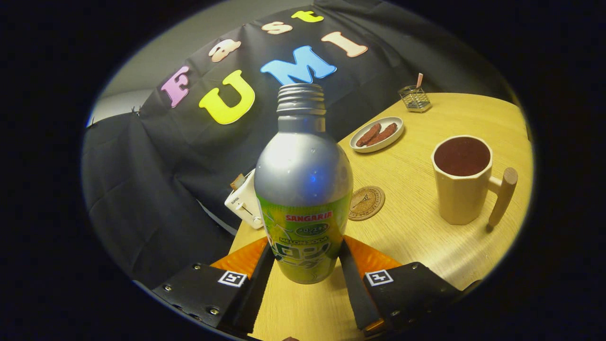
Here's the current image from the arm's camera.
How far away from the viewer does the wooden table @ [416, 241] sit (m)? 0.166
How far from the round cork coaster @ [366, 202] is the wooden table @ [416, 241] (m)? 0.151
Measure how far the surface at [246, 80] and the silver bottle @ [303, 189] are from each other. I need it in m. 0.894
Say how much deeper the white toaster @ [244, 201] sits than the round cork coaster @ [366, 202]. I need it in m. 0.135
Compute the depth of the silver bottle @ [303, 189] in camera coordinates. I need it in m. 0.077
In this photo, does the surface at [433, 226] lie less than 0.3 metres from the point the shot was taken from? Yes.
